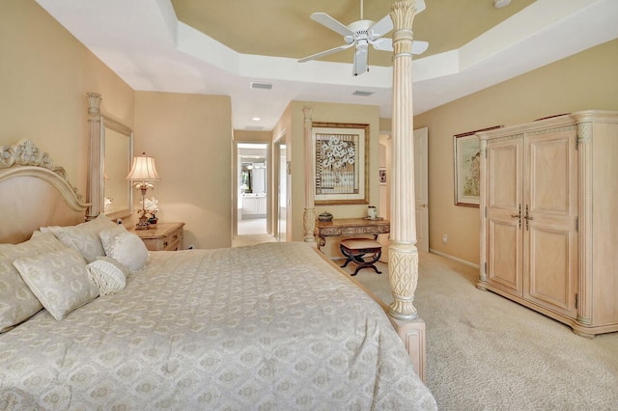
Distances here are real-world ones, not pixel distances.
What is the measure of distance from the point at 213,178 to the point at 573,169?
4064mm

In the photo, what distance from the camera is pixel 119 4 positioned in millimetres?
2166

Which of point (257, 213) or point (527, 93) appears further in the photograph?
point (257, 213)

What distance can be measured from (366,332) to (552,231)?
2467 millimetres

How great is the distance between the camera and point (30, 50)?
2105 mm

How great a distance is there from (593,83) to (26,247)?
4.72m

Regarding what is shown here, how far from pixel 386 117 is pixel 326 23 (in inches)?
151

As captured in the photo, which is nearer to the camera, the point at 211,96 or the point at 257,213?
the point at 211,96

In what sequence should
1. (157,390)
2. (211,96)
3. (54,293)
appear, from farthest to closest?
(211,96), (54,293), (157,390)

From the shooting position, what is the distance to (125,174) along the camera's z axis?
11.8 feet

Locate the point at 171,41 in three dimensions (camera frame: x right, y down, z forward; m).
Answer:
(-1.28, -1.53, 2.72)

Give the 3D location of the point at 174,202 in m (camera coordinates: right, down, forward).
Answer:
(-1.91, -0.05, 4.15)

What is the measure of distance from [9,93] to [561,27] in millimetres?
4351

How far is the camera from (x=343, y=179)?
4.85 meters

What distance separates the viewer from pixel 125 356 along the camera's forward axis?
1.08 m

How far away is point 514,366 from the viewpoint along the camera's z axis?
6.61 ft

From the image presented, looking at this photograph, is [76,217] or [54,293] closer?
[54,293]

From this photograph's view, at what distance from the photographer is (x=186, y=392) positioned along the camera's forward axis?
1070mm

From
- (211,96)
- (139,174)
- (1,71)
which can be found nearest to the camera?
(1,71)

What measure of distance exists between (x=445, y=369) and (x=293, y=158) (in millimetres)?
3438

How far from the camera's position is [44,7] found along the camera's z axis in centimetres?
221

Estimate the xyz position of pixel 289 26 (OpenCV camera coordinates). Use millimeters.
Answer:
(-202, -1831, 2986)

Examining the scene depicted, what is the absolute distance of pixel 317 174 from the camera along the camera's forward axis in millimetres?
4750
